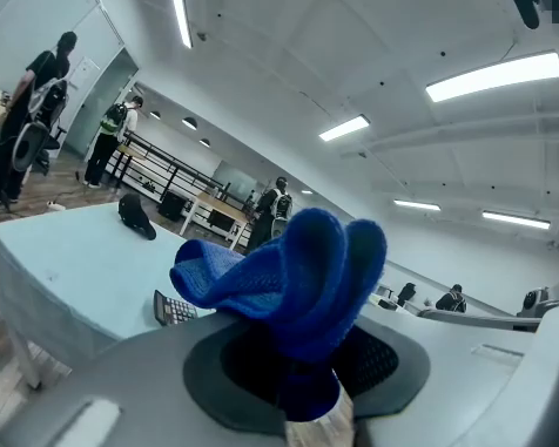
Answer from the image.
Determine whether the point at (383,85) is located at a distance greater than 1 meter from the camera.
Yep
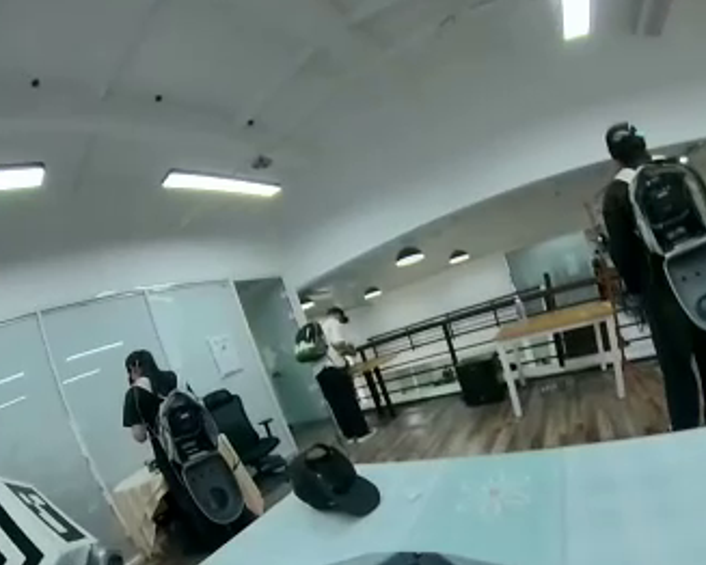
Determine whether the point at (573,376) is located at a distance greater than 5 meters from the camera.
Nope
